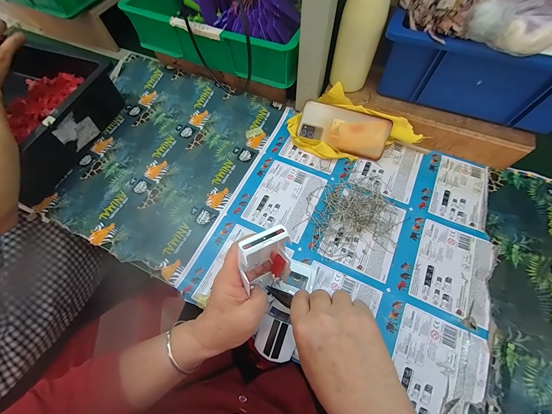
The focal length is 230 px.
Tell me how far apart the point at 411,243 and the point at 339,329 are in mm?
241

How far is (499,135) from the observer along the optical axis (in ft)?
1.253

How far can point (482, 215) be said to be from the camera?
38.5 cm

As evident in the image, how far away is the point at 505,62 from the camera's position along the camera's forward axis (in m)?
0.311

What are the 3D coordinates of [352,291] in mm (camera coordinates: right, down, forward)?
(113, 125, 345)

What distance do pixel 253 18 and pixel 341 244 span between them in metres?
0.410

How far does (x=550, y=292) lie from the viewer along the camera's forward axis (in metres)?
0.333

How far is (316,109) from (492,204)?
0.344 metres

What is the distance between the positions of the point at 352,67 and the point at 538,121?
29.4 centimetres

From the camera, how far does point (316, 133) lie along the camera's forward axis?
450mm

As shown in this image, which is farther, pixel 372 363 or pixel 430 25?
pixel 430 25

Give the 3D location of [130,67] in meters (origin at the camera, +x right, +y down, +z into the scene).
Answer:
(-0.354, -0.339, 0.568)

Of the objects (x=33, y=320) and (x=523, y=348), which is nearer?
(x=523, y=348)

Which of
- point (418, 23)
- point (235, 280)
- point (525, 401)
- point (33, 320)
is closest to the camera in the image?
point (235, 280)

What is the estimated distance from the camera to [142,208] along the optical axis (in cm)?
42.0

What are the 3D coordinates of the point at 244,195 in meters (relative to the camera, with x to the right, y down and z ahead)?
(-0.058, -0.022, 0.423)

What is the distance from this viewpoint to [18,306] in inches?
16.89

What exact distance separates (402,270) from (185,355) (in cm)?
31.3

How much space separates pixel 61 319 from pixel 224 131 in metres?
0.526

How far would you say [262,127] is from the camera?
488 millimetres

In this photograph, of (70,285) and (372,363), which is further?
(70,285)

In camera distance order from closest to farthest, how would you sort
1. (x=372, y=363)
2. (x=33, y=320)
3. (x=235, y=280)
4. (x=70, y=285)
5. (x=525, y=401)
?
(x=372, y=363) → (x=235, y=280) → (x=525, y=401) → (x=33, y=320) → (x=70, y=285)

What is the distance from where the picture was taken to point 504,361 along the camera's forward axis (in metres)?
0.299
